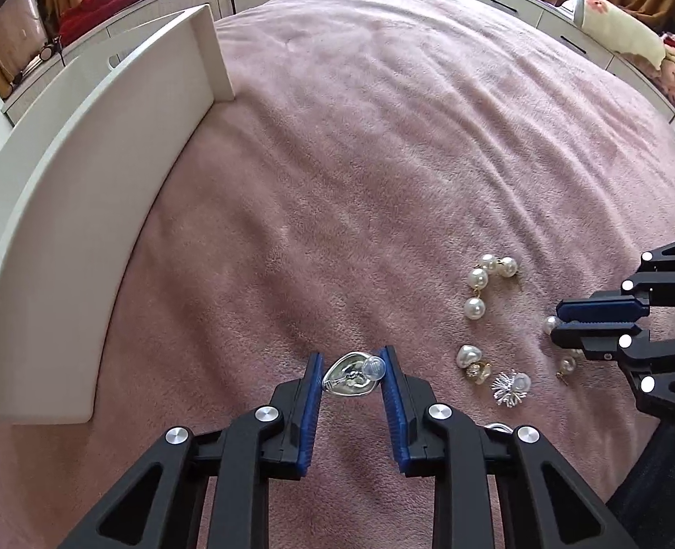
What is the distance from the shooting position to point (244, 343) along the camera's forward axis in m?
0.14

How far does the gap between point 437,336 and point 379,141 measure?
0.13 metres

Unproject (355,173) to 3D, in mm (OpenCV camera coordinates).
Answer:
(11, -65, 181)

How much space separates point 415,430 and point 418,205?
0.436ft

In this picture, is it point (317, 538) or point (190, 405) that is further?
point (190, 405)

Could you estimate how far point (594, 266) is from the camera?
148mm

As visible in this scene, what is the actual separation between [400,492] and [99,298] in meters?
0.20

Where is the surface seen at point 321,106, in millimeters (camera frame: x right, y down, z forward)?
(-13, -131, 206)

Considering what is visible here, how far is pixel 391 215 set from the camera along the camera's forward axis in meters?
0.17

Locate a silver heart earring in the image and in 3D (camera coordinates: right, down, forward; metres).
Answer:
(351, 376), at (0.006, 0.041, 0.114)

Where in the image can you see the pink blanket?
(392,143)

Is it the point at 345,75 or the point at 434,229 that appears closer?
the point at 434,229

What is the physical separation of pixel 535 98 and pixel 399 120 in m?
0.18

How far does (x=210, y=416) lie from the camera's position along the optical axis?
128 mm

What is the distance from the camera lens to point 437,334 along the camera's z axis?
0.469 ft

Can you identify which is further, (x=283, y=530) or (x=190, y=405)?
(x=190, y=405)

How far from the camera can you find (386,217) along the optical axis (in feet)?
0.56

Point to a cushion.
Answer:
(619, 29)

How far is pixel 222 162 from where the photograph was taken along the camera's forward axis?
18.9 centimetres

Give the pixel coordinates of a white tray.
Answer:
(70, 220)

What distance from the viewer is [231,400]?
13.2cm
